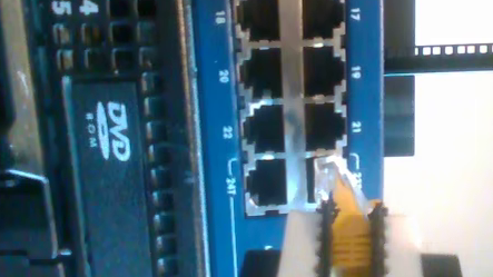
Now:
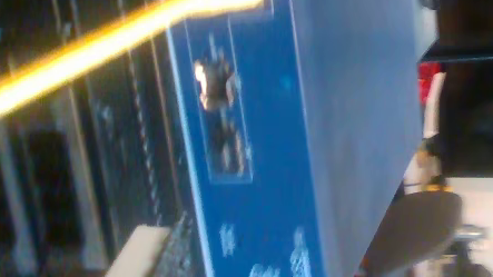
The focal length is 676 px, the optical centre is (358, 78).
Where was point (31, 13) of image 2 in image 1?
[8, 235]
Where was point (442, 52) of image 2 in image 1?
hidden
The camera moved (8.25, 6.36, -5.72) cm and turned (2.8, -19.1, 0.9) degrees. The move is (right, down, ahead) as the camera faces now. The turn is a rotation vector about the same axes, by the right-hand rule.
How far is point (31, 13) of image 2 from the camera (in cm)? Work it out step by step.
In image 1: (8, 235)
Lens distortion: small
With the camera's turn undone = (8, 235) rotated by (-2.8, 19.1, -0.9) degrees = (260, 256)
Disparity in y = 256 - 13 = 243 px
Pixels from centre = 256 - 78 = 178 px
Depth = (focal length · move down - pixels from centre · move ahead) / disparity = (676 · 6.36 - 178 · (-5.72)) / 243 = (4299.36 - (-1018.16)) / 243 = 5317.52 / 243 = 21.9 cm
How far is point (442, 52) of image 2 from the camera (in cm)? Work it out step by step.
In image 1: hidden, so can't triangulate
Estimated depth ≈ 89.1 cm
